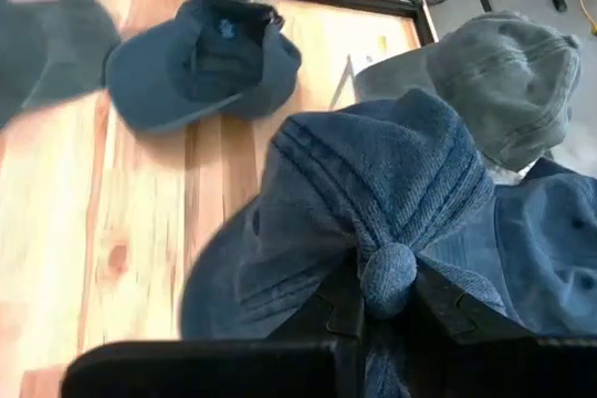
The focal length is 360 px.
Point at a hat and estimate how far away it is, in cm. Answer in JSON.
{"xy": [212, 64], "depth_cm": 50.8}
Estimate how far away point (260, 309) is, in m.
0.123
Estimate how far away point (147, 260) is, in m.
0.389
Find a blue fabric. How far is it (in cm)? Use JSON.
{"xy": [377, 187], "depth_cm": 8.7}
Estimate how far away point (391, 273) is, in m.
0.079
